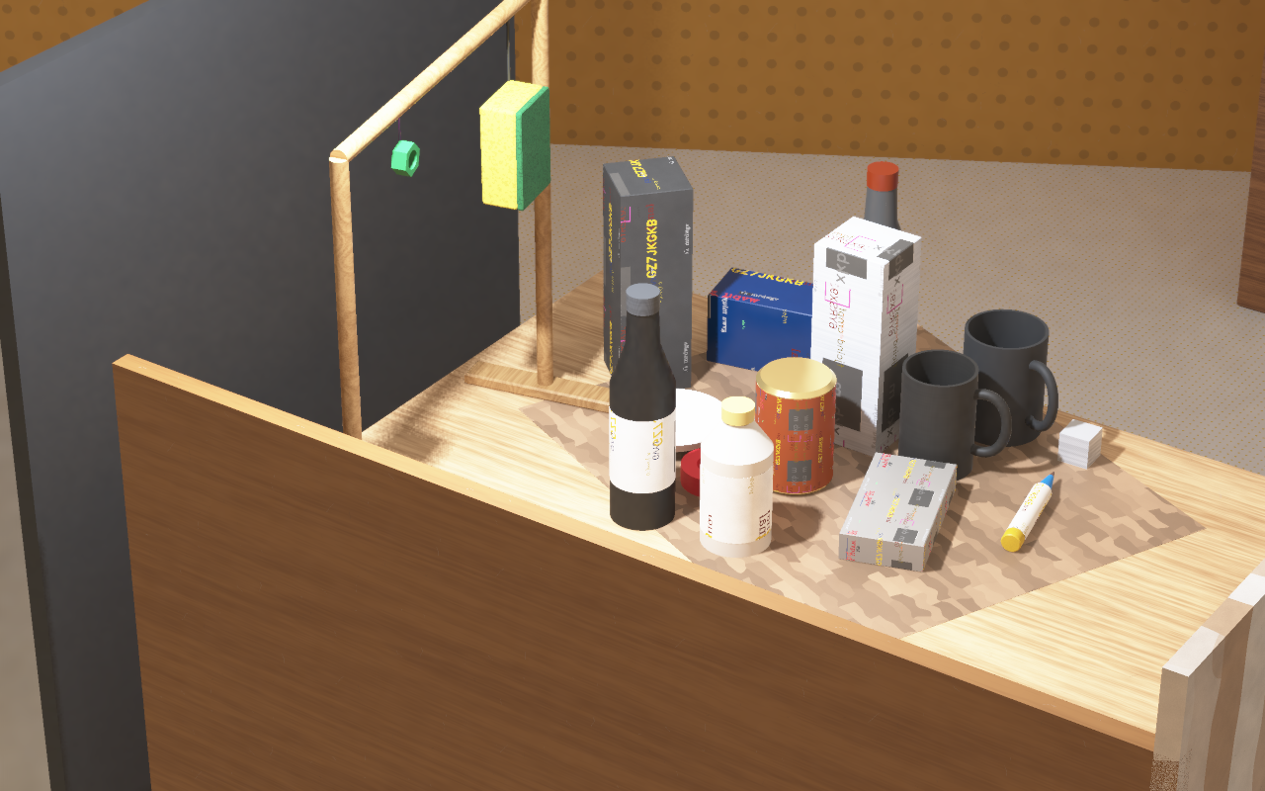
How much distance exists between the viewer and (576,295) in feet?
10.831

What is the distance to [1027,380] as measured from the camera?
9.865ft

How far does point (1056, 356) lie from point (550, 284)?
2.140 meters

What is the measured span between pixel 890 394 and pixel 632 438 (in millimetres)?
286

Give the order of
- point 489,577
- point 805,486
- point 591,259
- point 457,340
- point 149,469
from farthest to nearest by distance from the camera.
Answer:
point 591,259 → point 457,340 → point 805,486 → point 149,469 → point 489,577

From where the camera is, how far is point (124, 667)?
10.051 feet

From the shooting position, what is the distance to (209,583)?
2785 mm

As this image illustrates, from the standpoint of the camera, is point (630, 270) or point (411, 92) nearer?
point (411, 92)

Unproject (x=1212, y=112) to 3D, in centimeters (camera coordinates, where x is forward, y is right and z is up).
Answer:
(558.9, 101.2, 49.4)

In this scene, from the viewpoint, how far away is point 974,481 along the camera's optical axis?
2.985 metres

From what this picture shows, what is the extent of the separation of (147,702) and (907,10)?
2947mm

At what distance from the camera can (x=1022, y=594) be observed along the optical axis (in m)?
2.821

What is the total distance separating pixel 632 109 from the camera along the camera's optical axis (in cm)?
568.6

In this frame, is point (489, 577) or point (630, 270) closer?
point (489, 577)

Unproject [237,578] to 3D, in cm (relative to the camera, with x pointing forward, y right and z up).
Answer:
(276.0, -34.0, -15.8)

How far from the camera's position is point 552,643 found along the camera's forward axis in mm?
2565

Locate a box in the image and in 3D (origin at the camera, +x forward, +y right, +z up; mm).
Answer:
[648,253], at (3049, 16, 135)

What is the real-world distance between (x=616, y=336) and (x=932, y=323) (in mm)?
2112
